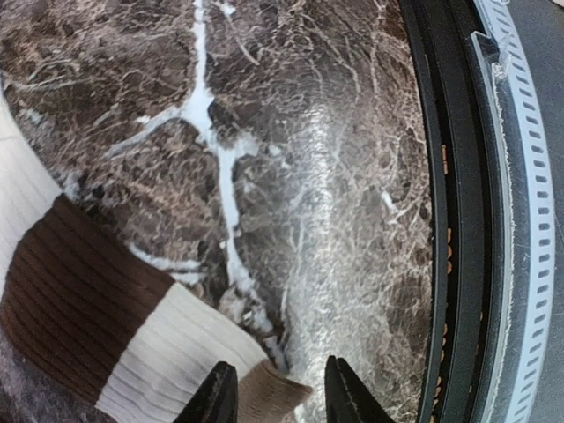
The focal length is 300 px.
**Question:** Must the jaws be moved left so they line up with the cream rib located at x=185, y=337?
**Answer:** yes

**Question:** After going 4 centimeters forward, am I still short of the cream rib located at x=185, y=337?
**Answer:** no

